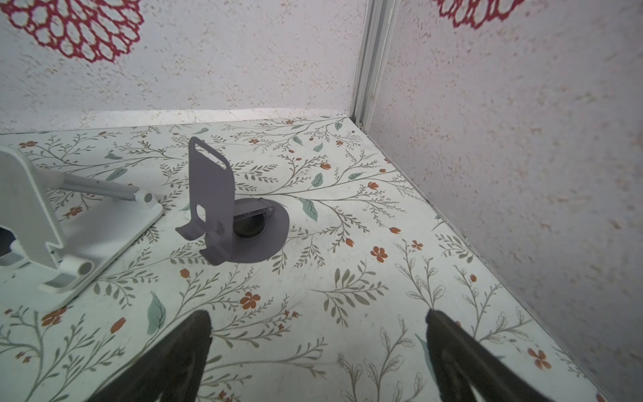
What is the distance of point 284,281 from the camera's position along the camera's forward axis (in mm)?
198

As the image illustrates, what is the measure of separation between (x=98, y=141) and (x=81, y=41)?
0.141 metres

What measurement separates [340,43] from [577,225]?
0.431 metres

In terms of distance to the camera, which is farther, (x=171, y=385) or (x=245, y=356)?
(x=245, y=356)

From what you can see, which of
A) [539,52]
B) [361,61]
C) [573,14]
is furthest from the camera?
[361,61]

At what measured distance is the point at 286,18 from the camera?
38.9cm

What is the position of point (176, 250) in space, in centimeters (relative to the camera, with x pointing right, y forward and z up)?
(-13.4, 21.1, -4.8)

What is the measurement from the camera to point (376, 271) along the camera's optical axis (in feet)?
0.698

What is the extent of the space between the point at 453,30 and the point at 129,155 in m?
0.467

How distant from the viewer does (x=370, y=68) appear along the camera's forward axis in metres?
0.450

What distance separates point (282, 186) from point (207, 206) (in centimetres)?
11.6

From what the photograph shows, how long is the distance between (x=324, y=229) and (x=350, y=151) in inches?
6.61

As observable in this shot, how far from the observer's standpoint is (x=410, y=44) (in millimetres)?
369

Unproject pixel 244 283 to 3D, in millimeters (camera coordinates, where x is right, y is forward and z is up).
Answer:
(-65, 194, -72)

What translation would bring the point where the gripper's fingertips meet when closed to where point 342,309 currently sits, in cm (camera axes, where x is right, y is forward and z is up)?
(2.0, 9.1, -3.8)

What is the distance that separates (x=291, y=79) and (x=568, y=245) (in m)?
0.460

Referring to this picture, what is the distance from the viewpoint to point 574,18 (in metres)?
0.193

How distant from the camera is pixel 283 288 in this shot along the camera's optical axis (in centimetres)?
19.3

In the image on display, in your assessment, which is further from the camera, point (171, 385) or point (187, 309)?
point (187, 309)

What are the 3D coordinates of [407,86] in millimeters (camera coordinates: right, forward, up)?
(152, 387, 176)

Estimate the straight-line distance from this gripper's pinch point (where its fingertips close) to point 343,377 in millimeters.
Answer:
90

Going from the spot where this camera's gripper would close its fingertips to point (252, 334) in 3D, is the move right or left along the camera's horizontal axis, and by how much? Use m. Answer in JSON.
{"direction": "left", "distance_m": 0.049}

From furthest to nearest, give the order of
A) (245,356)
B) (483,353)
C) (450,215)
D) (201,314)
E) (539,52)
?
1. (450,215)
2. (539,52)
3. (245,356)
4. (201,314)
5. (483,353)

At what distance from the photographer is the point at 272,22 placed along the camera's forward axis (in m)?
0.386

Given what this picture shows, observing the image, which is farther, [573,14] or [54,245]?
[573,14]

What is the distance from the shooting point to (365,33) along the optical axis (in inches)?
16.90

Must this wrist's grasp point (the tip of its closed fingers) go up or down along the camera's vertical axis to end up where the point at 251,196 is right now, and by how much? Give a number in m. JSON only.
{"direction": "up", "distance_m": 0.049}
